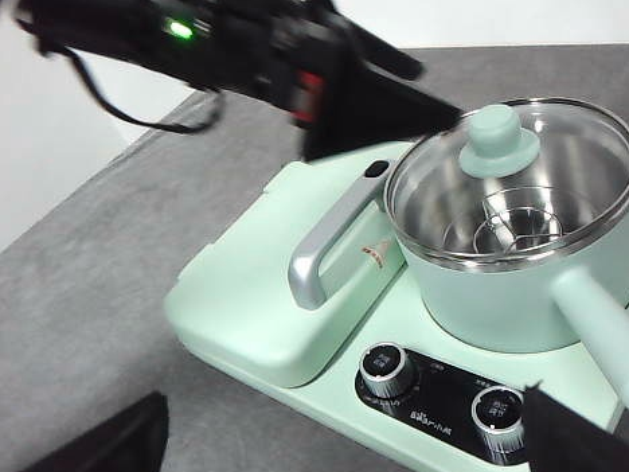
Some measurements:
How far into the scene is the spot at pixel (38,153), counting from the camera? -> 142.8 cm.
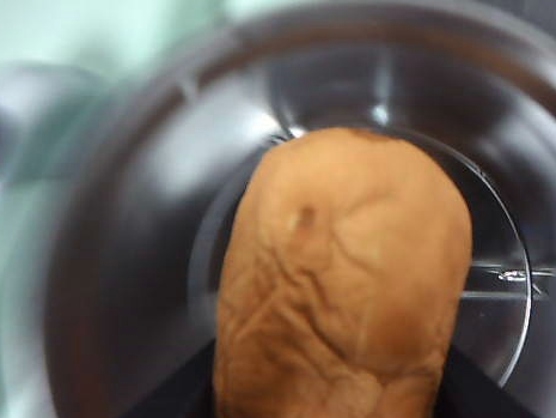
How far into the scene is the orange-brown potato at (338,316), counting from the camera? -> 8.4 cm.
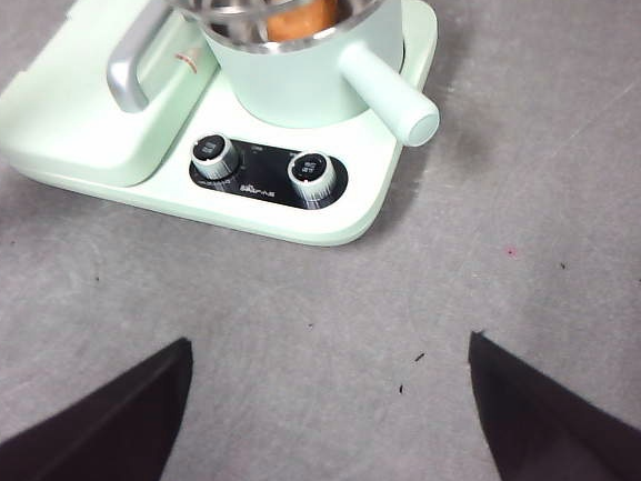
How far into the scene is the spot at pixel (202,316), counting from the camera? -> 40.8 cm.
